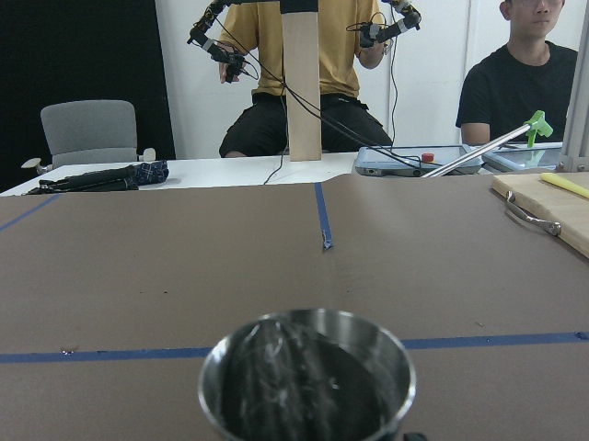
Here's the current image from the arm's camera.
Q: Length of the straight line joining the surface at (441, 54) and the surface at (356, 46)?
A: 1.07 m.
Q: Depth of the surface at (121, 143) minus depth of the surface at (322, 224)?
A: 1.74 m.
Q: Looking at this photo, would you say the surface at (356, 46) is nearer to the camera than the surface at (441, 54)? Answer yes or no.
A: Yes.
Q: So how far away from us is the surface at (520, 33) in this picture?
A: 1.46 m.
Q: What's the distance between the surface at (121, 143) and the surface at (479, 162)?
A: 1.84 m.
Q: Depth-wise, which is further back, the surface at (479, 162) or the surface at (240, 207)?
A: The surface at (479, 162).
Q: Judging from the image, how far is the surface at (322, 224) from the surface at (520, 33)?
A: 1.37 m.
